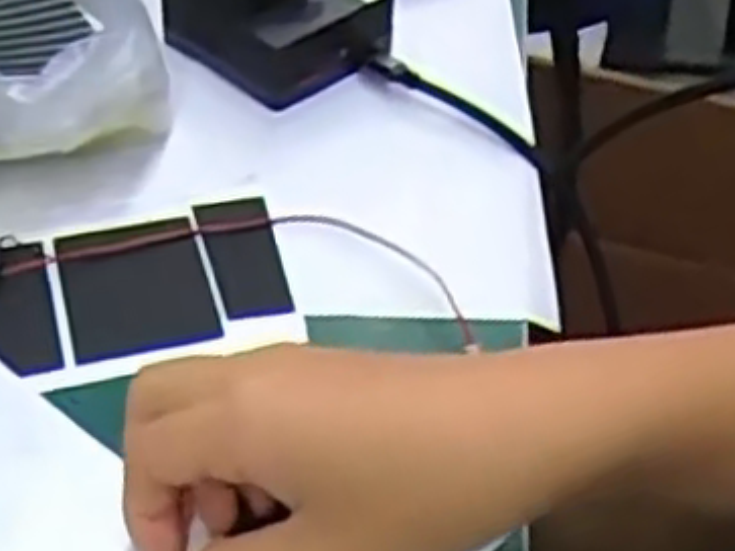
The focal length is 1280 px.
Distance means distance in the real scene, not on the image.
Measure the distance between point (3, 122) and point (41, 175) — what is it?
35 millimetres

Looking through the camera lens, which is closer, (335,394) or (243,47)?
(335,394)

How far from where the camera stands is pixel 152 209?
46.6cm

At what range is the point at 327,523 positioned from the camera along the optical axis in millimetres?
320

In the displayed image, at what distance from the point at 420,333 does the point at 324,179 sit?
3.68 inches

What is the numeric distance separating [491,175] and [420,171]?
0.092ft

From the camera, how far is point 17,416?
401 mm

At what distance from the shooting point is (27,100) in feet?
1.430

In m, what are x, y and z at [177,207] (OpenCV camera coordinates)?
(-0.070, -0.025, 0.470)

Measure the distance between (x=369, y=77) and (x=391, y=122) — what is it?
2.6cm

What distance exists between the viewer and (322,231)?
0.463 meters

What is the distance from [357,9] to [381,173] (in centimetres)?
7.5

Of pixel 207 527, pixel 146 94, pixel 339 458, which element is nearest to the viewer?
pixel 339 458

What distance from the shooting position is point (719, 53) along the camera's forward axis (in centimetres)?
187.4

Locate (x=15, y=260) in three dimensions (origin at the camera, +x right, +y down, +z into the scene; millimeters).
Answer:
(-120, -5, 433)

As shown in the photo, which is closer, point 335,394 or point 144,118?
point 335,394

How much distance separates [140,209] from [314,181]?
0.071 m

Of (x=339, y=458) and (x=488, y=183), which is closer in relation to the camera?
(x=339, y=458)

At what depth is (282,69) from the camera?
511 mm

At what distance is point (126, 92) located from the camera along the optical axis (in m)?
0.462

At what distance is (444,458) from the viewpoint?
12.40 inches

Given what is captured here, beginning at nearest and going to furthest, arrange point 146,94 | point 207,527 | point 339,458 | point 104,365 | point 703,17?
point 339,458, point 207,527, point 104,365, point 146,94, point 703,17

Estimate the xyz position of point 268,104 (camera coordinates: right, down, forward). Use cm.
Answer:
(-4.1, -7.0, 52.1)
